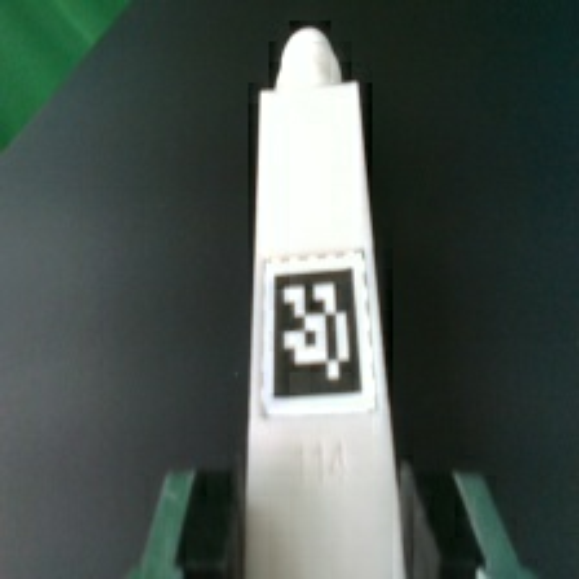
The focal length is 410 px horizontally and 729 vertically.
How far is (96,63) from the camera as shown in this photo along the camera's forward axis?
0.199 metres

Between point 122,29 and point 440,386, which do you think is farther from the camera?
point 122,29

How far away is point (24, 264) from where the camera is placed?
15.5 cm

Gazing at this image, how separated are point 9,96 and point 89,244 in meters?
0.487

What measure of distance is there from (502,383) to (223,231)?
0.322 ft

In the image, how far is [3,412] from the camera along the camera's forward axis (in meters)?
0.132

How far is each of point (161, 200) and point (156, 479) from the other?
6.7 cm

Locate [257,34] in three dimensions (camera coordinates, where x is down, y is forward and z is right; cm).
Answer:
(-6.8, 19.7, -1.8)

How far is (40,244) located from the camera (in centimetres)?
15.8

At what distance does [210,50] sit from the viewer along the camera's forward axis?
0.196m

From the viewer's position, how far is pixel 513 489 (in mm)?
112

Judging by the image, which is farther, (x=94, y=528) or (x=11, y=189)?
(x=11, y=189)

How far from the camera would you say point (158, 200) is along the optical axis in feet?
0.531

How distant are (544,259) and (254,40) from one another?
0.133 meters

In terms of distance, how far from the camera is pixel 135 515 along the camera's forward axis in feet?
0.383

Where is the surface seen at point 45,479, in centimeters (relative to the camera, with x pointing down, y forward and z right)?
(3.3, 12.3, -7.5)

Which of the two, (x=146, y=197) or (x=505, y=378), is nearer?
(x=505, y=378)
